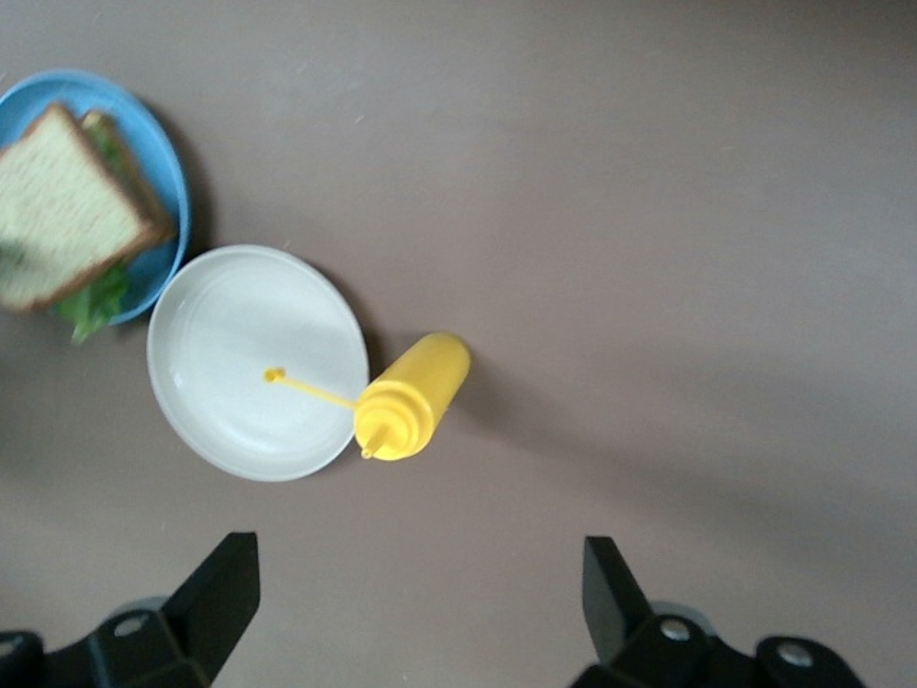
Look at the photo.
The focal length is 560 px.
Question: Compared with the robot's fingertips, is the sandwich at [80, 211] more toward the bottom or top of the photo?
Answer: Top.

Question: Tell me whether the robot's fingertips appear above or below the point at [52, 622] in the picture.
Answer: Above.

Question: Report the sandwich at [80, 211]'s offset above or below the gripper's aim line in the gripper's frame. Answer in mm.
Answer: 132 mm up.

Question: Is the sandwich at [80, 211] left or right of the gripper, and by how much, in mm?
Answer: 276 mm to the left.

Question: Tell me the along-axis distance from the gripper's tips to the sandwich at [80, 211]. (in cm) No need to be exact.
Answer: Approximately 27 cm.

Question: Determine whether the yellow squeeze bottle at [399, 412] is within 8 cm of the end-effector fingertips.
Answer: No.

